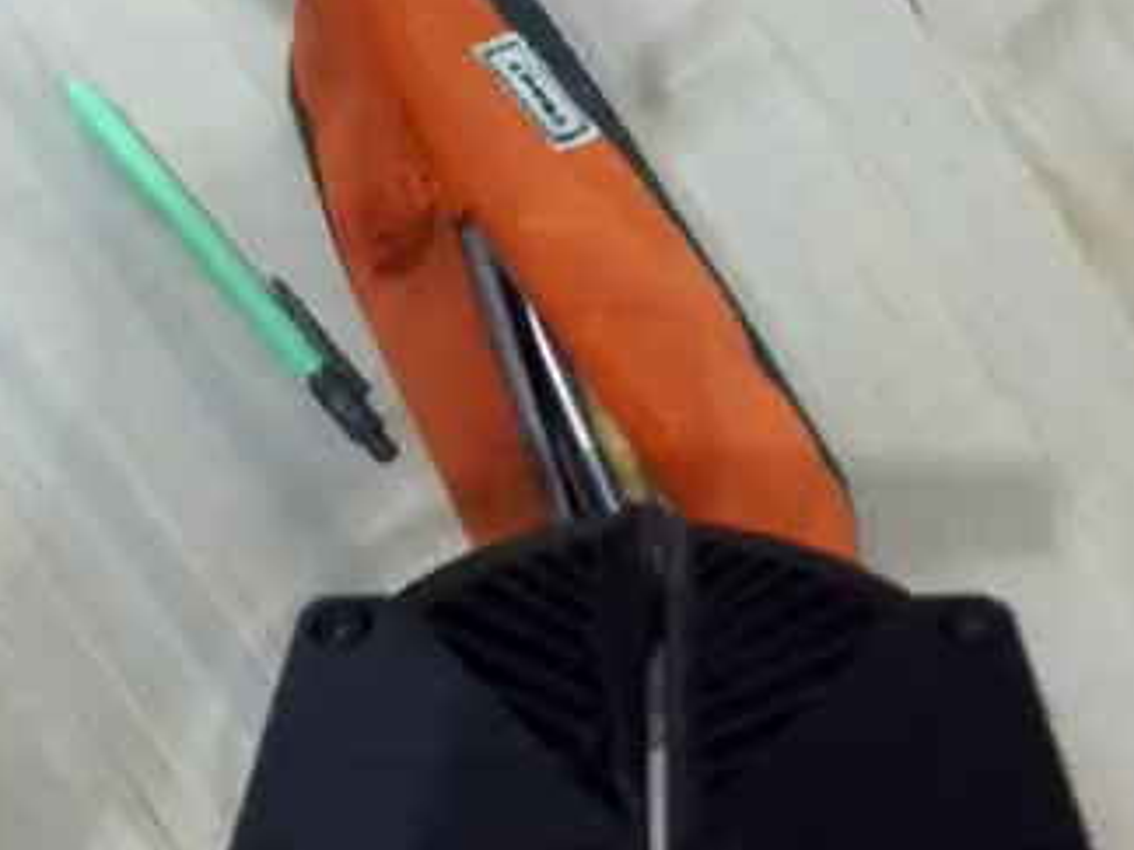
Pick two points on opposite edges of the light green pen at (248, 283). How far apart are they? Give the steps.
Actual size ≈ 14.7 cm
Edges: (71, 77), (395, 454)
Apparent size = sqrt((395 - 71)^2 + (454 - 77)^2) = 497 px
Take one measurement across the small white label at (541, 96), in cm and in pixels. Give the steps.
Actual size ≈ 3.7 cm
Edges: (495, 41), (583, 145)
Apparent size = sqrt((583 - 495)^2 + (145 - 41)^2) = 136 px
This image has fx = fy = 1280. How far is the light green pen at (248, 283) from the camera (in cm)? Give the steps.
Depth = focal length * actual size / apparent size = 1280 * 14.7 / 497 = 37.9 cm
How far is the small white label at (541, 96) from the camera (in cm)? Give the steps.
Depth = focal length * actual size / apparent size = 1280 * 3.7 / 136 = 34.8 cm
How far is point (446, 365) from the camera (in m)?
0.33
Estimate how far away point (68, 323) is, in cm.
38.4
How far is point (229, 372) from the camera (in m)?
0.39
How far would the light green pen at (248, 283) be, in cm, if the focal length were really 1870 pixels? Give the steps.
Depth = focal length * actual size / apparent size = 1870 * 14.7 / 497 = 55.3 cm
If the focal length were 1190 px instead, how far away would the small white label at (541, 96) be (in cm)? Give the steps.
Depth = focal length * actual size / apparent size = 1190 * 3.7 / 136 = 32.4 cm
